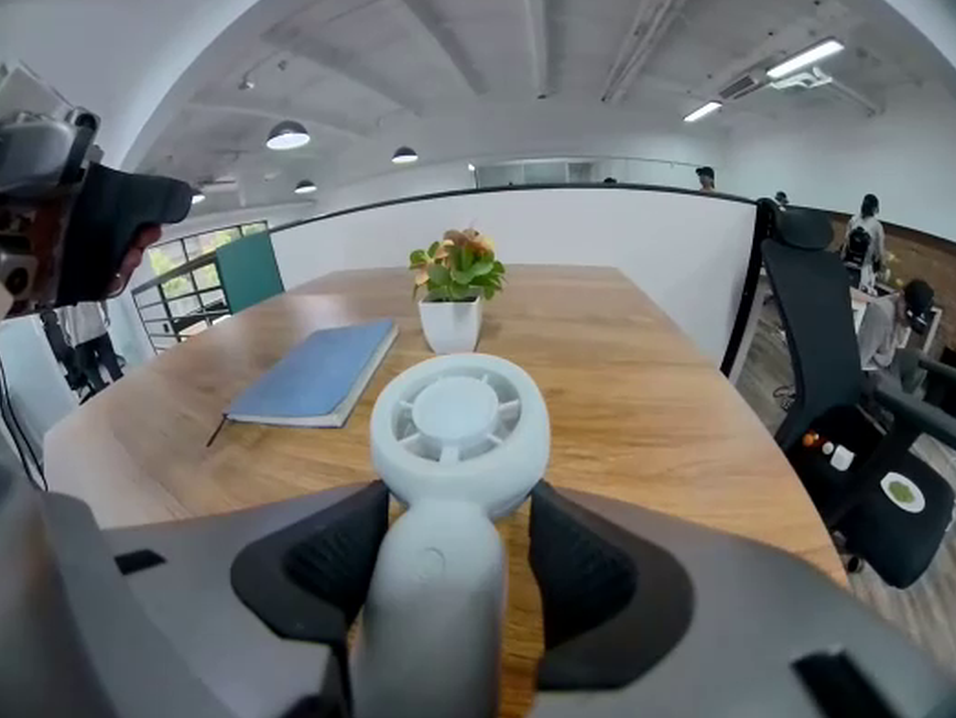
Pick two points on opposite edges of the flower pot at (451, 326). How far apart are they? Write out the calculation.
True size ≈ 6.9 cm
Opposite edges: (421, 328), (480, 324)
Size in pixels = sqrt((480 - 421)^2 + (328 - 324)^2) = 59 px
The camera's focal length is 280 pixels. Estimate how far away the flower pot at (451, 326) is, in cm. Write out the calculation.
Depth = focal length * true size / size in pixels = 280 * 6.9 / 59 = 32.7 cm
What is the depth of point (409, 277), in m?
0.76
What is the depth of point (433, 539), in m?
0.07
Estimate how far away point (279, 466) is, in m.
0.19
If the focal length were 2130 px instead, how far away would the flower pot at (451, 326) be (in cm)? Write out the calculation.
Depth = focal length * true size / size in pixels = 2130 * 6.9 / 59 = 249.1 cm
